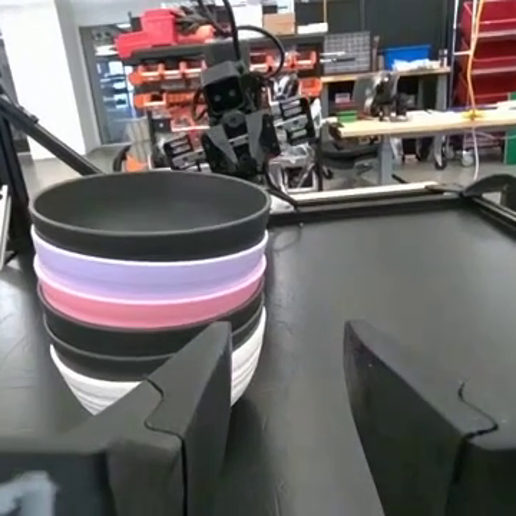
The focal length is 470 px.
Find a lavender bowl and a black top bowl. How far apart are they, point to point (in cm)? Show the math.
Lavender bowl: at (98, 277), depth ≈ 23.8 cm
Black top bowl: at (145, 215), depth ≈ 34.9 cm
Gap in the image plane ≈ 4.3 cm
Depth gap = 34.9 - 23.8 = 11.1 cm
Distance = √(gap in the image plane² + depth gap²) = √(4.3² + 11.1²) = 11.9 cm
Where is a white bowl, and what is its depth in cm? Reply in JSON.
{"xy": [98, 393], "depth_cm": 26.9}
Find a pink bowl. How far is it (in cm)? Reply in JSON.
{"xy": [98, 310], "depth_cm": 24.6}
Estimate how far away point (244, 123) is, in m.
0.556
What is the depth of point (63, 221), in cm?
30.0
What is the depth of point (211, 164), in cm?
56.5
